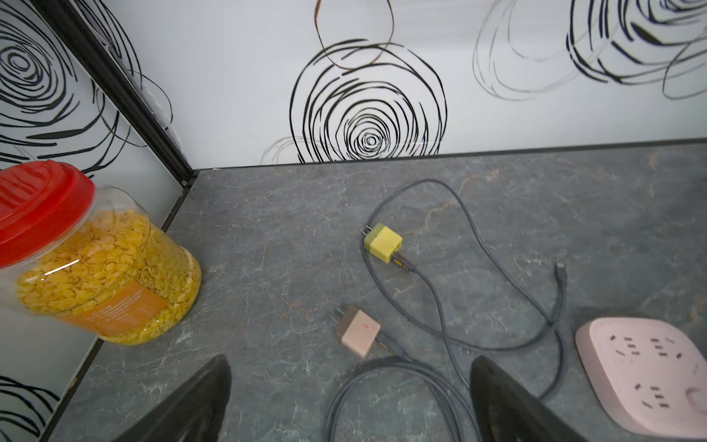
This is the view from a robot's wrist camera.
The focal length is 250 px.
Please work out how wide the yellow charger at (382, 244) is. A rough figure will do.
=> 0.05 meters, roughly.
In this picture, how far from the camera is the yellow charger at (382, 244)? A rough figure will do.
=> Roughly 0.36 meters from the viewpoint.
Not the length, the width: how wide is the beige charger at (358, 336)? A rough figure will do.
=> Somewhere near 0.05 meters.
The yellow charger at (382, 244) from the beige charger at (358, 336), distance? A rough figure will do.
=> 0.13 meters or so.
How far away does the beige charger at (358, 336) sit from the point where this was shot? A rough figure will do.
=> It's about 0.29 meters away.
